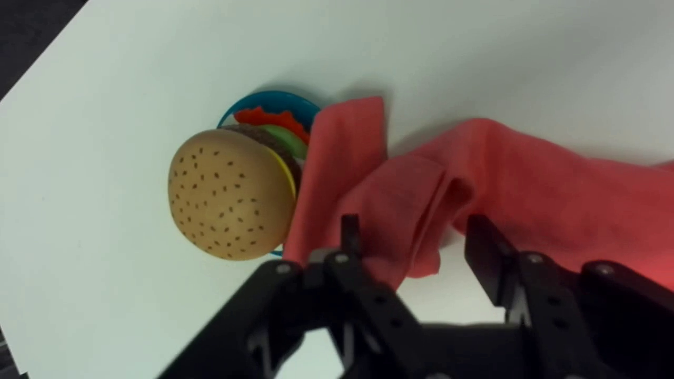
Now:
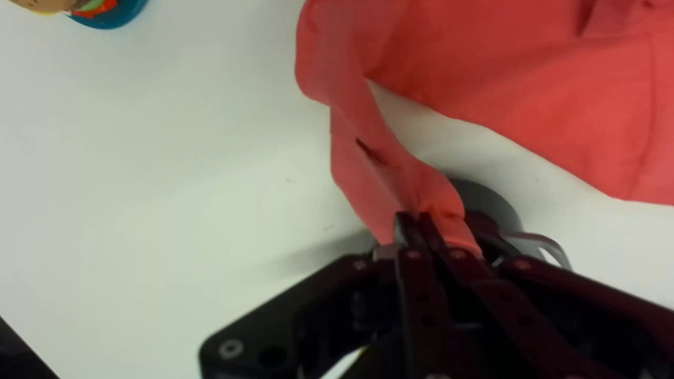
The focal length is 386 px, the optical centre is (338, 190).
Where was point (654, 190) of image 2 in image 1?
out of view
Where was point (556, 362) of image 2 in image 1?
on the gripper
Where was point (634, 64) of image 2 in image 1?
out of view
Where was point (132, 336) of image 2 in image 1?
out of view
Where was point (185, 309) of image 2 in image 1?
out of view
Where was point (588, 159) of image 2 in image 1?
out of view
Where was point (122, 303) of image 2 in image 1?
out of view
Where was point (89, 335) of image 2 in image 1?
out of view
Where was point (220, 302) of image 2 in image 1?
out of view
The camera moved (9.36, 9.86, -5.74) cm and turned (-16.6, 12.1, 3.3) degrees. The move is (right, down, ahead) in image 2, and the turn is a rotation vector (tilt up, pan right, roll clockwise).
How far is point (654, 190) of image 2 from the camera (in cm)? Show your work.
Match in image 1: out of view, so can't triangulate
Estimated depth ≈ 25.1 cm
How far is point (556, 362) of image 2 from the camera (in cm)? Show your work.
Match in image 1: it moves with the camera, so can't triangulate
Estimated depth ≈ 7.4 cm
